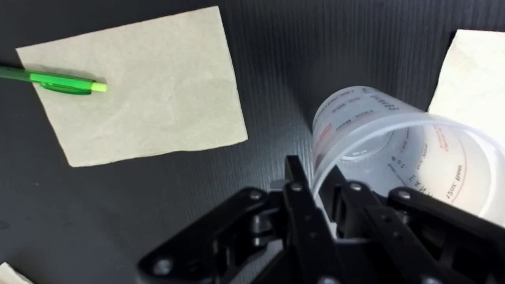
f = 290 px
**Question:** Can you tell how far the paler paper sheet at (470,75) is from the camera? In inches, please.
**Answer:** 8.3 in

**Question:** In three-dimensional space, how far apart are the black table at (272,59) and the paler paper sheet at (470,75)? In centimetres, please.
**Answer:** 14.4 cm

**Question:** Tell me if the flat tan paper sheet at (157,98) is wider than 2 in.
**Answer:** Yes

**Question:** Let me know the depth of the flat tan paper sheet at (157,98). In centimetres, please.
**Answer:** 23.3 cm

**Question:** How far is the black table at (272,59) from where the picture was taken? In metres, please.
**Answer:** 0.215 m

